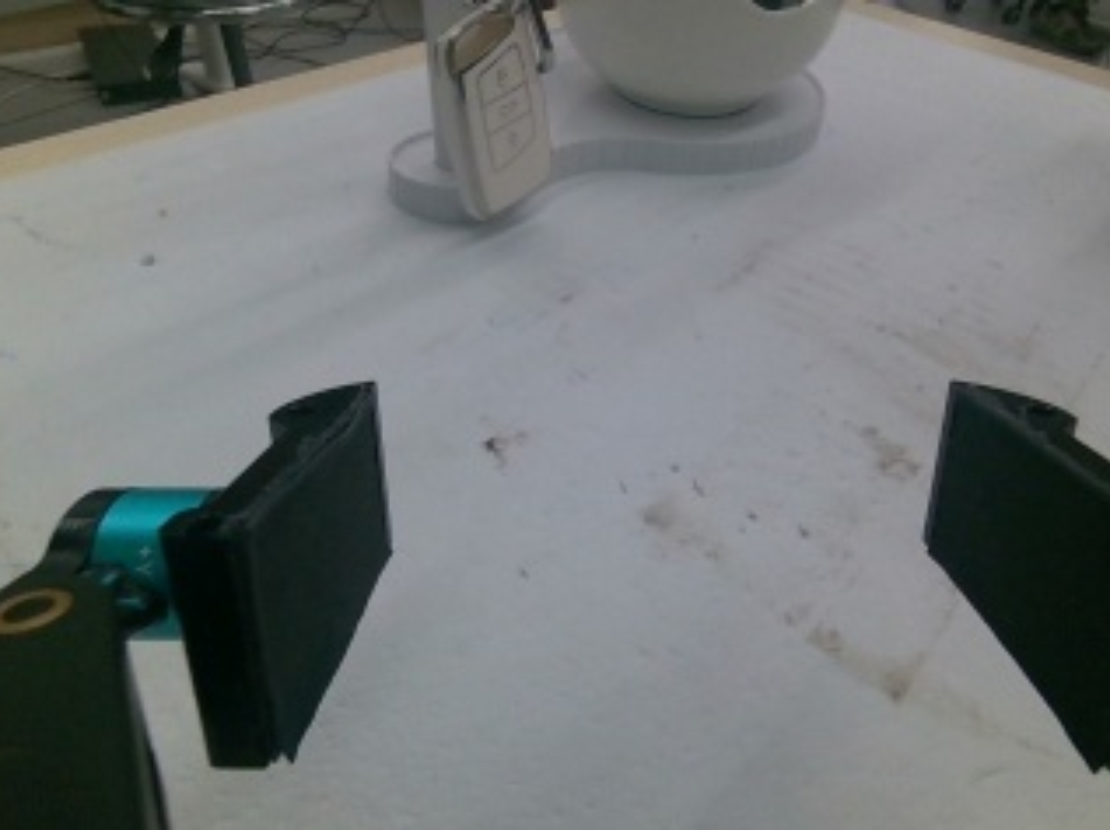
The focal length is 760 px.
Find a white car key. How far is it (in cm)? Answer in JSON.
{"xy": [491, 54], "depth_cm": 26.9}
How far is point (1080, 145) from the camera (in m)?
0.422
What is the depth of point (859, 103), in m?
0.441
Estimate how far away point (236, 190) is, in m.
0.312
